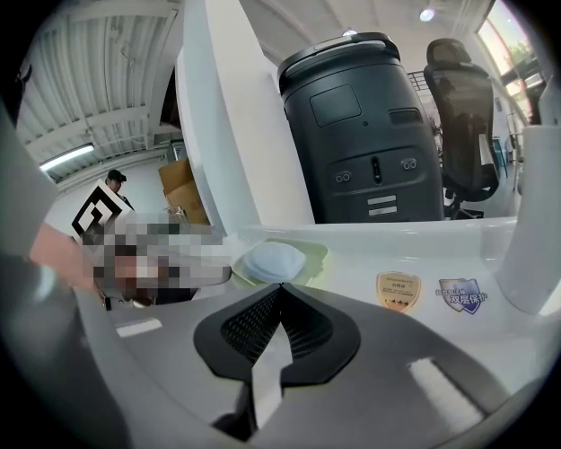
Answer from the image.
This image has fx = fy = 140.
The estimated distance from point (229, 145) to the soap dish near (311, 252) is 28.5cm.
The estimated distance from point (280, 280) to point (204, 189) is 120.9cm.
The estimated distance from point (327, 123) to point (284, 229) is 41.3cm.
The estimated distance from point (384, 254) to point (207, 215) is 131.0cm.
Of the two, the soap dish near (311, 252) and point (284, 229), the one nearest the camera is the soap dish near (311, 252).
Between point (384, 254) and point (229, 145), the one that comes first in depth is point (384, 254).
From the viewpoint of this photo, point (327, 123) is 38.1cm away.
